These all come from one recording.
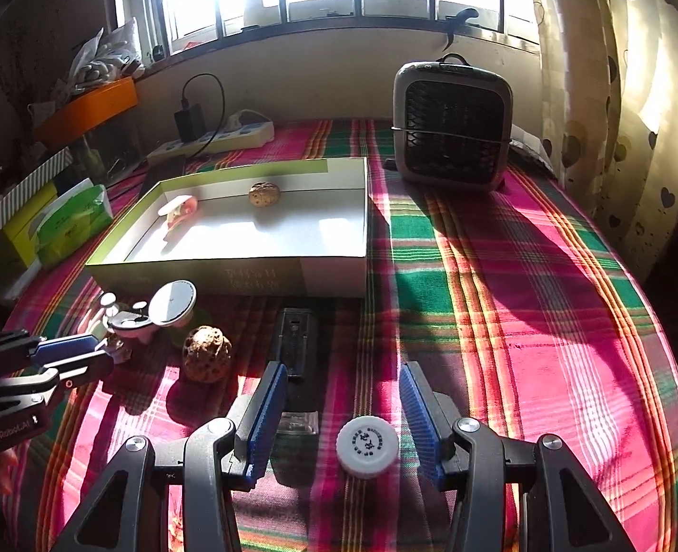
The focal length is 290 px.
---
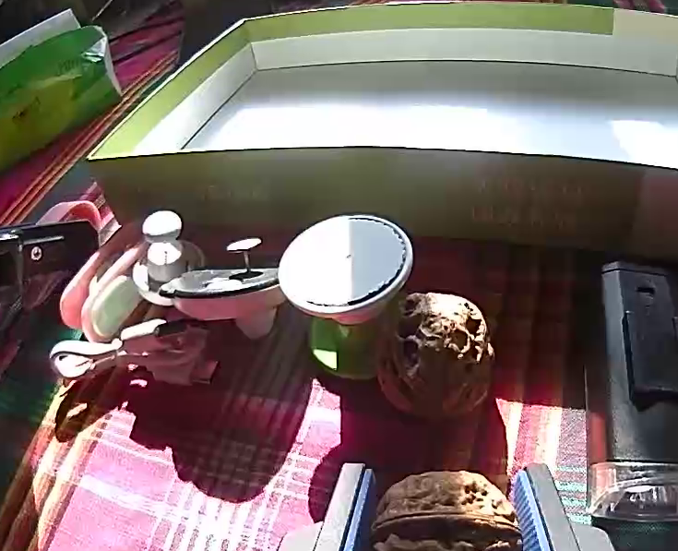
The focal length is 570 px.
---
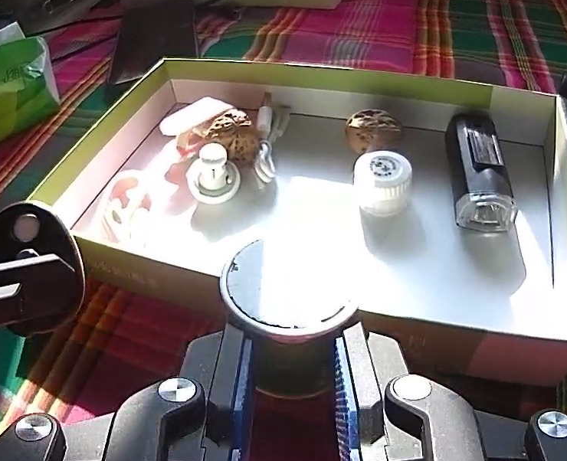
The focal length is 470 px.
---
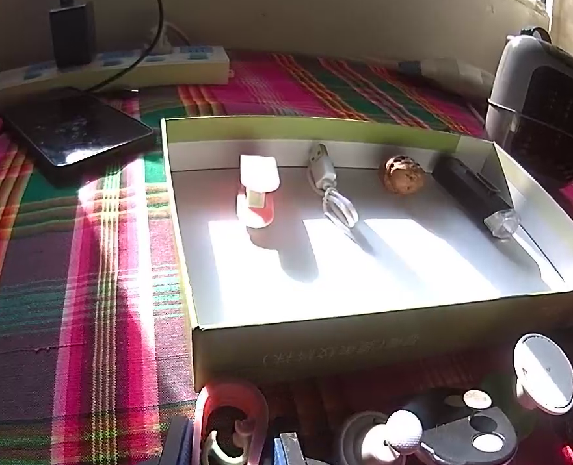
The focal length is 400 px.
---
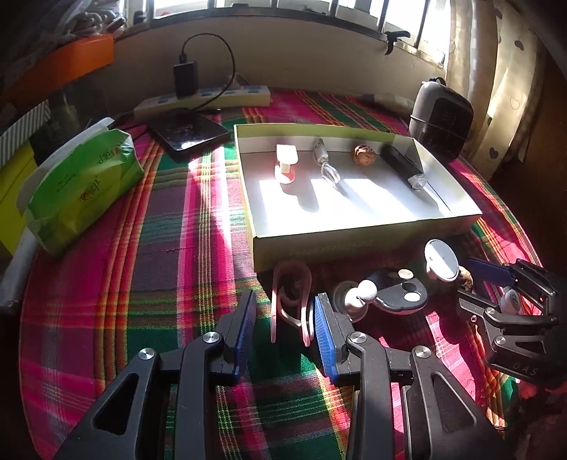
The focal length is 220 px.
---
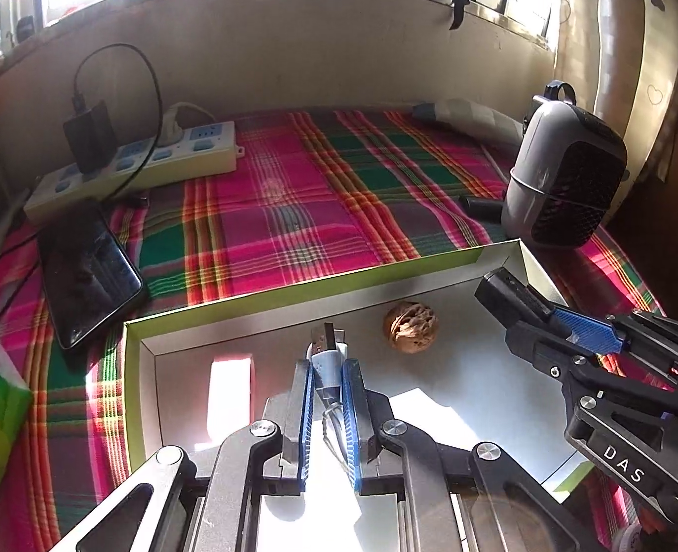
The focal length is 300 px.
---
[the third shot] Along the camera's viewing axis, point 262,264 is 11.3 cm out.
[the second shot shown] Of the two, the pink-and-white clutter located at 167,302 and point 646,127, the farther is point 646,127.
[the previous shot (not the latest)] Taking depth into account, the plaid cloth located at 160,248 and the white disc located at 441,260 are 20.3 cm apart.
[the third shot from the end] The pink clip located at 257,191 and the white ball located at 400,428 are 12.2 cm apart.
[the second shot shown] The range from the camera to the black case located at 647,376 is 11.0 cm.
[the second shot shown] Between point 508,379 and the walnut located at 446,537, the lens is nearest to the walnut located at 446,537.
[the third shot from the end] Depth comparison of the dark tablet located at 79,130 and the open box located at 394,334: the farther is the dark tablet.
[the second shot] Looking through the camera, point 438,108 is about 25.1 cm away.
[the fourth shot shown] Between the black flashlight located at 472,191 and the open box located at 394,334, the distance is 15.5 cm.
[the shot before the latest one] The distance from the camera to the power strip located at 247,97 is 31.5 cm.
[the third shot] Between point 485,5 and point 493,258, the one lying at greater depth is point 485,5.
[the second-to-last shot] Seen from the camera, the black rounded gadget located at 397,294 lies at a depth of 11.6 cm.
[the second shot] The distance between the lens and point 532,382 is 14.1 cm.
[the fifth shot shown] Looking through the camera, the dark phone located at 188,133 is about 23.5 cm away.
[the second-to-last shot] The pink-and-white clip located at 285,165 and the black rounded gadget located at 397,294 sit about 13.2 cm from each other.
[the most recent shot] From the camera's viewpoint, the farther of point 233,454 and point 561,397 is point 561,397.
